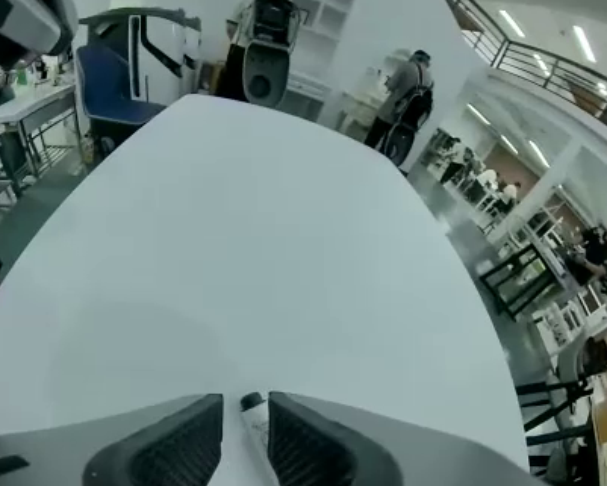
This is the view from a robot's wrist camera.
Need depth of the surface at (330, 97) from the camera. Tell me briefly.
The depth of the surface at (330, 97) is 263.5 centimetres.

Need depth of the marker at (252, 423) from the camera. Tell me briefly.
The depth of the marker at (252, 423) is 10.3 centimetres.

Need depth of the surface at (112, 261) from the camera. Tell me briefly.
The depth of the surface at (112, 261) is 14.0 centimetres.

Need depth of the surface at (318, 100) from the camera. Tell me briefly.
The depth of the surface at (318, 100) is 239.9 centimetres.

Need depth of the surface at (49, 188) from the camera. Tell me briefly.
The depth of the surface at (49, 188) is 94.2 centimetres.

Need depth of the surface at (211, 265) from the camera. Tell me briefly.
The depth of the surface at (211, 265) is 17.9 centimetres.

